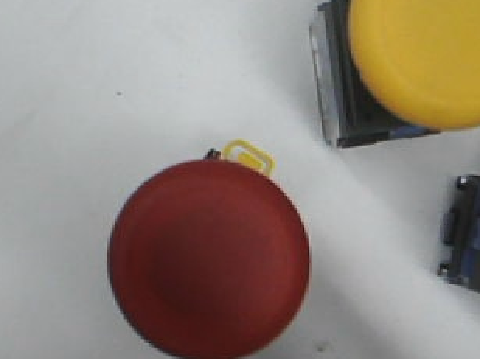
> Turning the picture 90 degrees anticlockwise into portrait, which half would hold the outer yellow button at [455, 8], the bottom or top?
top
> If the outer yellow button at [455, 8] rolls and bumps the red button at [207, 244], does the red button at [207, 244] get pushed right or left as the camera sees it?
left
